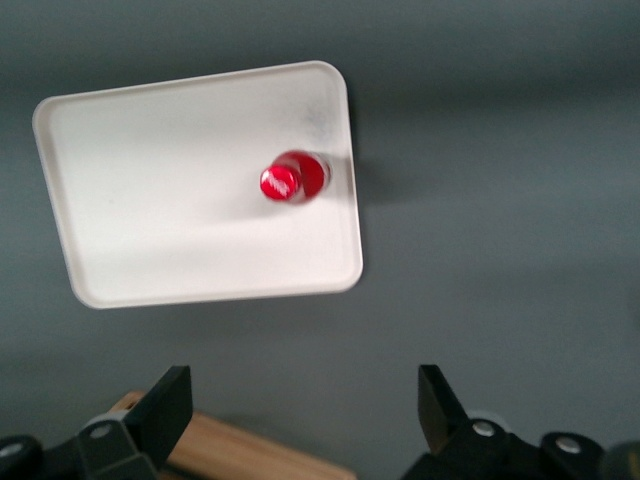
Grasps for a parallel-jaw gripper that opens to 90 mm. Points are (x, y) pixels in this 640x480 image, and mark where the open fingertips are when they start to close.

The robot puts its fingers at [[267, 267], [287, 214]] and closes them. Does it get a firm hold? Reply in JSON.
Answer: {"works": false, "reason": "misses"}

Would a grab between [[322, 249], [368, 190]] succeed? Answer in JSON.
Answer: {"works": false, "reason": "misses"}

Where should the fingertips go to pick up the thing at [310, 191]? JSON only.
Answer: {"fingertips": [[284, 148], [307, 209]]}

